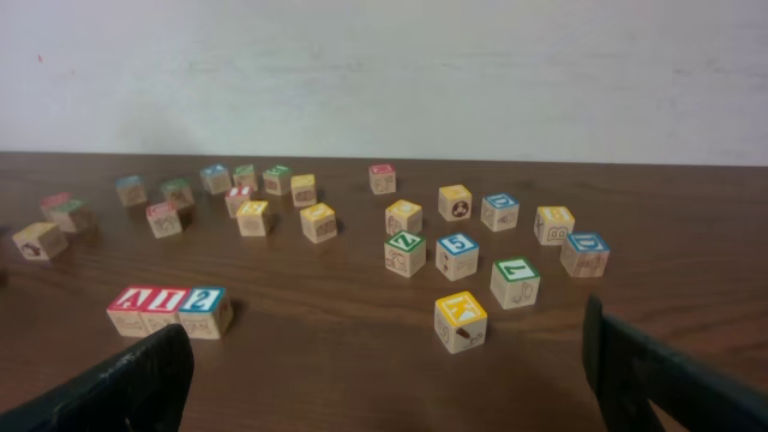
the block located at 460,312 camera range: 295mm
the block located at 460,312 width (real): 43mm
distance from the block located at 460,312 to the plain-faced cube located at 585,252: 143mm
